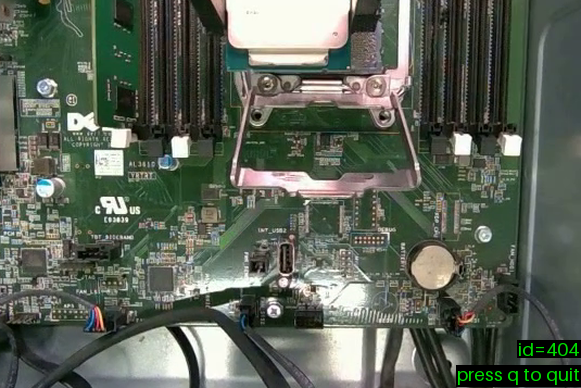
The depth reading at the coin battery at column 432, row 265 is 19.0 cm.
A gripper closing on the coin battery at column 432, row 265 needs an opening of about 2.0 cm.
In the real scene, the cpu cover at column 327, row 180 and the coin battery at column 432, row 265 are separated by 6.0 cm, point to point.
